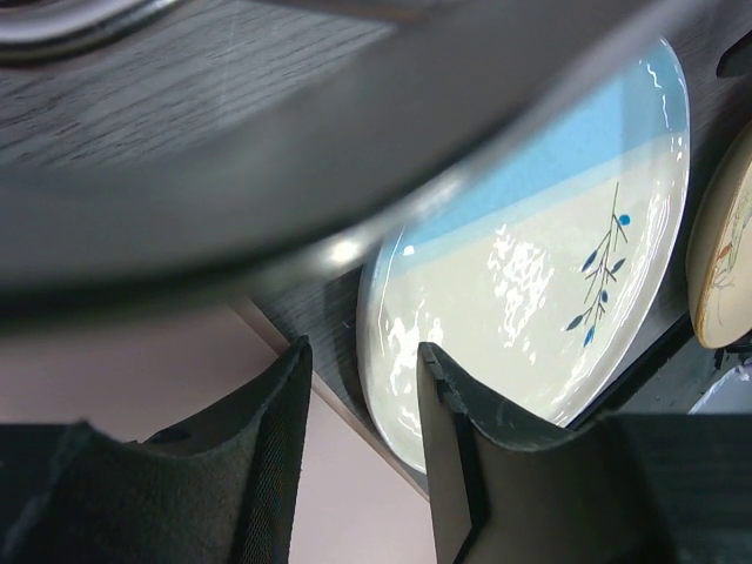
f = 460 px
Please say distance from gripper finger tip until the plate seen at (531,279). Tell me briefly.
Around 9 cm to the plate seen at (531,279).
